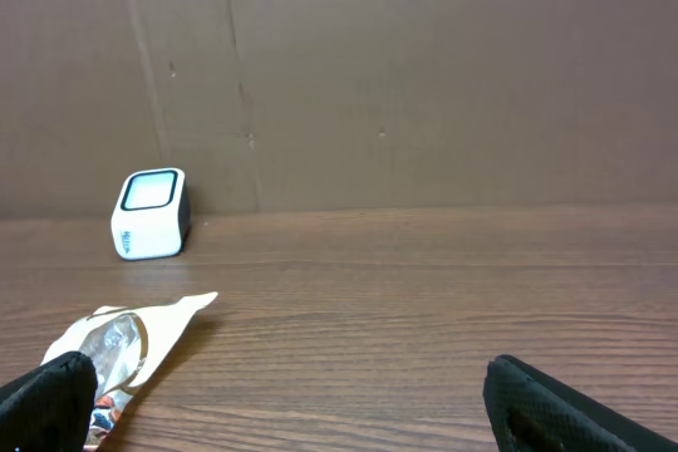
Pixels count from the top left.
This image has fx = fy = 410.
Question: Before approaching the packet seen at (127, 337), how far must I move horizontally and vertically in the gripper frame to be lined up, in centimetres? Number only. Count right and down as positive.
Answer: (-13.9, 15.4)

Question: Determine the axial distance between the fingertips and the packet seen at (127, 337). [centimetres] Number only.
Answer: 19.5

